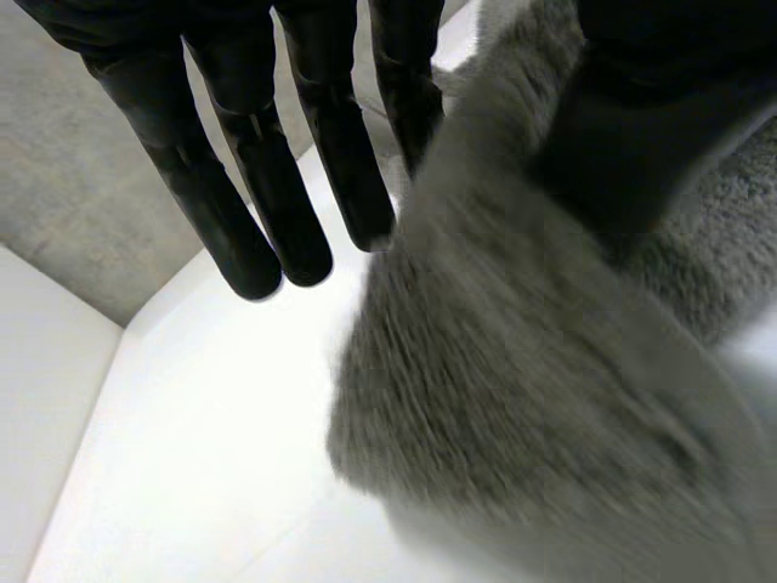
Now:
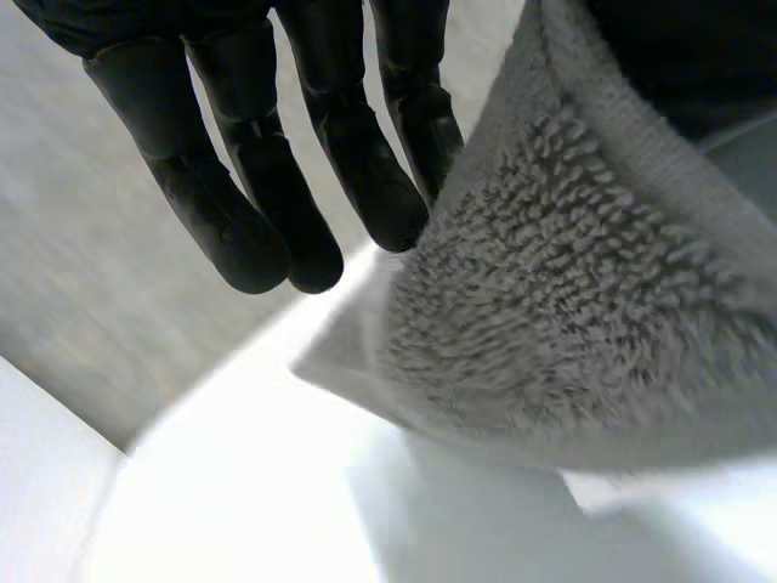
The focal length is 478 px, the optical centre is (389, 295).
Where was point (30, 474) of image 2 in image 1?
[41, 341]
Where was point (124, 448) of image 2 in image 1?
[124, 325]
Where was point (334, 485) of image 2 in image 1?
[275, 322]
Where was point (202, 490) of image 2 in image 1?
[181, 344]
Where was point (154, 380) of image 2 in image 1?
[144, 266]
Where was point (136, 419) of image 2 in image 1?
[131, 301]
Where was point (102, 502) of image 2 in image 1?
[107, 366]
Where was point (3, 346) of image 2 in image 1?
[0, 236]
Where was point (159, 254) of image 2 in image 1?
[132, 145]
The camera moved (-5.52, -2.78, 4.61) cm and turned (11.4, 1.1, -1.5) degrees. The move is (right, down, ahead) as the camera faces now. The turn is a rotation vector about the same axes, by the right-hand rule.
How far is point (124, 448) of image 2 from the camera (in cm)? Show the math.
Match in image 1: (124, 325)
Lens distortion: small
With the camera's turn undone = (124, 325) rotated by (-11.4, -1.1, 1.5) degrees = (101, 416)
Parallax in y = 416 − 448 = -32 px
Pixels from centre = 416 − 295 = 121 px
Depth = (focal length × move down − pixels from centre × move ahead) ÷ parallax = (478 × (-2.78) − 121 × 4.61) ÷ (-32) = (-1328.84 − 557.81) ÷ (-32) = -1886.65 ÷ (-32) = 59.0 cm
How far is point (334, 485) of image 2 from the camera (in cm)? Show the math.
Match in image 1: (275, 322)
Lens distortion: small
With the camera's turn undone = (275, 322) rotated by (-11.4, -1.1, 1.5) degrees = (260, 417)
Parallax in x = 260 − 334 = -74 px
Pixels from centre = 260 − 389 = -129 px
Depth = (focal length × move right − pixels from centre × move ahead) ÷ parallax = (478 × (-5.52) − (-129) × 4.61) ÷ (-74) = (-2638.56 − (-594.69)) ÷ (-74) = -2043.87 ÷ (-74) = 27.6 cm
